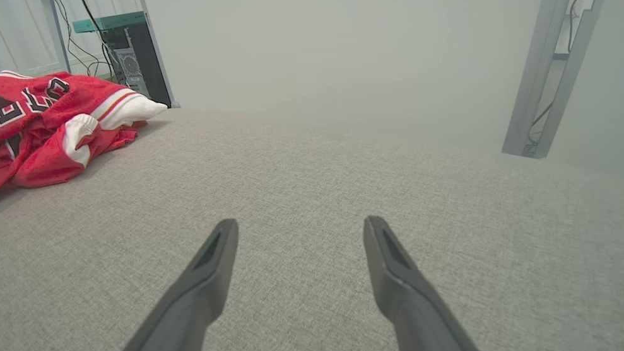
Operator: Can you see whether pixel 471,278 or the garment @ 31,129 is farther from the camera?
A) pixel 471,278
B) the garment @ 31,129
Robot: B) the garment @ 31,129
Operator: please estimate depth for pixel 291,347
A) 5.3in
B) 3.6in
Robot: A) 5.3in
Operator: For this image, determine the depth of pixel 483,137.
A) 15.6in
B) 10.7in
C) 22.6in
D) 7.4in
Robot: C) 22.6in
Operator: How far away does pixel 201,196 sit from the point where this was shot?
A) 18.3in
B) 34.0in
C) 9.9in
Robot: C) 9.9in
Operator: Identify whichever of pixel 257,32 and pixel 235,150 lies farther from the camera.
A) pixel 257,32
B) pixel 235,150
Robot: A) pixel 257,32
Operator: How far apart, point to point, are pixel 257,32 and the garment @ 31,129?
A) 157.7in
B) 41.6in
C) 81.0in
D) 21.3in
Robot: D) 21.3in
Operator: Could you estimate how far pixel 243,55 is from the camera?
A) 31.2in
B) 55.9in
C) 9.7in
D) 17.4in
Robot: A) 31.2in
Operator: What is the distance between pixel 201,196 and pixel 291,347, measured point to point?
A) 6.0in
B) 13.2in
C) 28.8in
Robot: A) 6.0in
